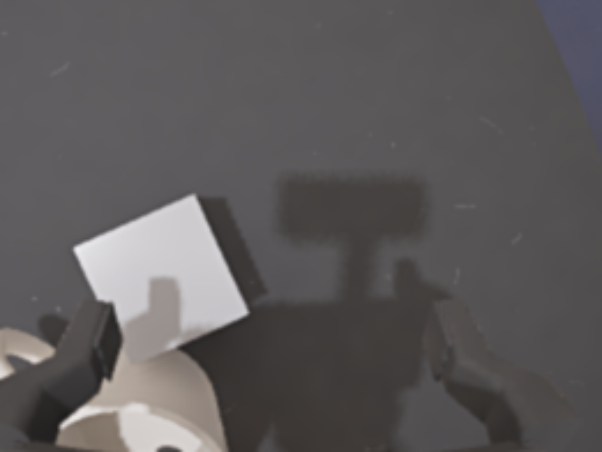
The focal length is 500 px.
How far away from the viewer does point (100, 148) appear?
0.675 ft

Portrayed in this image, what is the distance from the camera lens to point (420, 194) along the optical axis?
24.4 centimetres

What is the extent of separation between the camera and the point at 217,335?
0.222 metres

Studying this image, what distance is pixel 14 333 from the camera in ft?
0.557

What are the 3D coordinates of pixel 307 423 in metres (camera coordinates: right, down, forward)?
(0.004, 0.097, 0.235)

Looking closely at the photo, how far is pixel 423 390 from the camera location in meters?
0.249

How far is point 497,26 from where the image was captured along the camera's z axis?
0.832 feet

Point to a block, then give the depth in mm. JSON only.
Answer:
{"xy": [162, 280], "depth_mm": 170}

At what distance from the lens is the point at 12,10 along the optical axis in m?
0.191

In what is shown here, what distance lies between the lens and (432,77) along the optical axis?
0.799ft

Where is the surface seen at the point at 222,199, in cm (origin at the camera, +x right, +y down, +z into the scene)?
(-3.5, -1.2, 22.0)
